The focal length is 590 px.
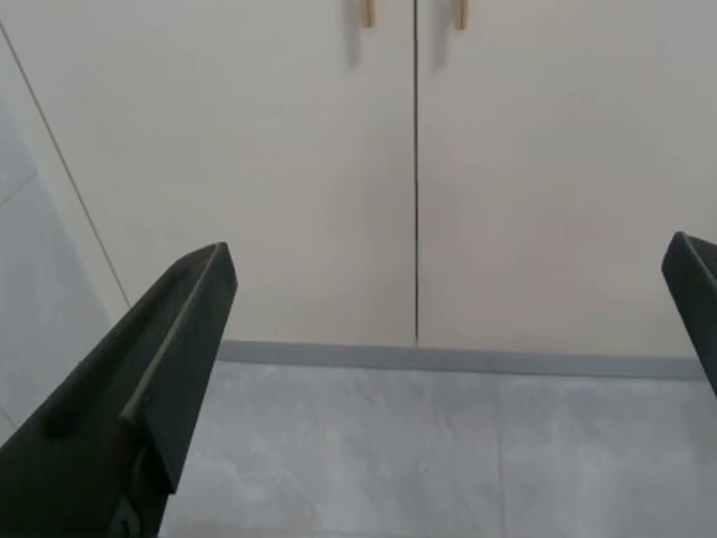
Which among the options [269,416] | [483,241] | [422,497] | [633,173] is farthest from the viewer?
[269,416]

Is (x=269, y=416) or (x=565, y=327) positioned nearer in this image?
(x=565, y=327)

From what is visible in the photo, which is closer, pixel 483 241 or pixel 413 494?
pixel 483 241

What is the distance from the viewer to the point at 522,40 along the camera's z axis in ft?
1.727

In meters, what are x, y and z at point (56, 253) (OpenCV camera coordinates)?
(-0.364, -0.017, 0.734)

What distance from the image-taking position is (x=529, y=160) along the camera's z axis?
60.5 centimetres

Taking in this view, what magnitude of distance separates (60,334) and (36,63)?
320mm

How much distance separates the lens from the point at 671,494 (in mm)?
730

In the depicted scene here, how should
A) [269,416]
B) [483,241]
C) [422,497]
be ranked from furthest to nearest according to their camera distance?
[269,416] > [422,497] > [483,241]

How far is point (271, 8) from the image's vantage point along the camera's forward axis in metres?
0.541

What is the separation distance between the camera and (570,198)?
24.74 inches

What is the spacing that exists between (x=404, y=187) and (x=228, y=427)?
46.5cm

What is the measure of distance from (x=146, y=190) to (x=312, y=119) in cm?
22.7

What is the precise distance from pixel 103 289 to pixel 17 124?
0.792ft

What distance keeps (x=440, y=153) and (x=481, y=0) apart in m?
0.158

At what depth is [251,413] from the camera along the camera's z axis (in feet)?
2.919

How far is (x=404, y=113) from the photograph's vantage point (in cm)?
59.1

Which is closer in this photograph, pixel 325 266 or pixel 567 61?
pixel 567 61

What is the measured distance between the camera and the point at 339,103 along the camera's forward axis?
0.594 m

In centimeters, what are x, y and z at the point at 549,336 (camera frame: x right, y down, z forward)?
(26.2, 9.3, 77.4)

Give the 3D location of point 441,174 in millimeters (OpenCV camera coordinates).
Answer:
(92, -101, 632)

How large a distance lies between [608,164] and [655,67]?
0.107 metres

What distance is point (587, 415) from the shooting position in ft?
2.734
